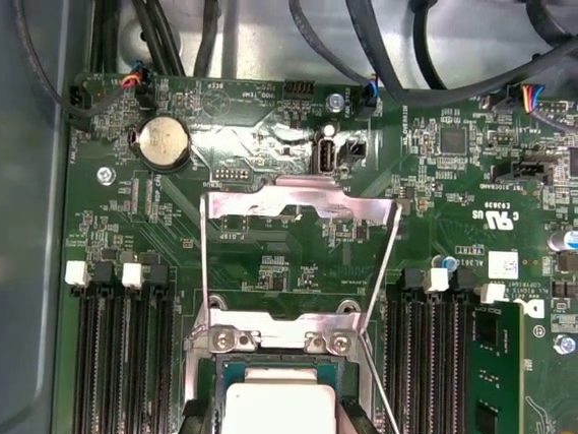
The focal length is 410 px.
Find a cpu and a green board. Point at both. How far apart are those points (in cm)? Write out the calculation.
Cpu: pixel (279, 421), depth ≈ 14.7 cm
Green board: pixel (264, 254), depth ≈ 16.7 cm
Gap across the image ≈ 6.1 cm
Depth gap = 16.7 - 14.7 = 2.0 cm
Distance = √(gap across the image² + depth gap²) = √(6.1² + 2.0²) = 6.4 cm
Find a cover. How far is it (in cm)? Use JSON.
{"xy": [299, 200], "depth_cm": 16.5}
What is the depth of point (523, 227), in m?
0.17
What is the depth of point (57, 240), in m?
0.16
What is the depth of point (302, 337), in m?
0.16
